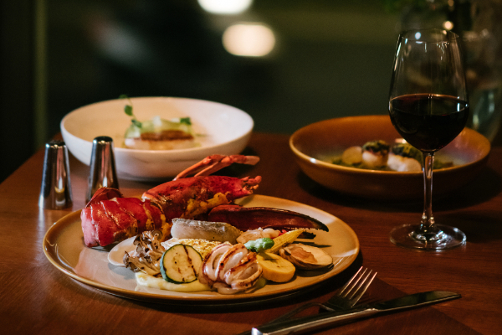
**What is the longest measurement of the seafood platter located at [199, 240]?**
It's about 28.2 cm long.

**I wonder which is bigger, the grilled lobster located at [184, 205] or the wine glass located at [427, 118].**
The grilled lobster.

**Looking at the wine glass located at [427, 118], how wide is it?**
7.1 cm wide.

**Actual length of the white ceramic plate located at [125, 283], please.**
Maybe 27.3 cm.

